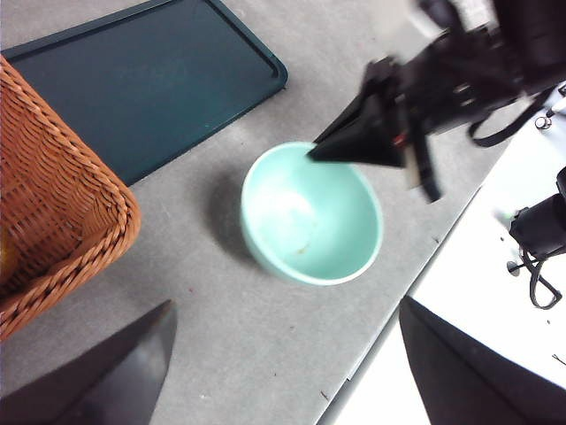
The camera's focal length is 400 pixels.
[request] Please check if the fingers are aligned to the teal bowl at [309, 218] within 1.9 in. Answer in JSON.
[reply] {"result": false}
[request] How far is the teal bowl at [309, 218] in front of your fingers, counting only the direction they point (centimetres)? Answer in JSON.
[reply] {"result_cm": 26.2}
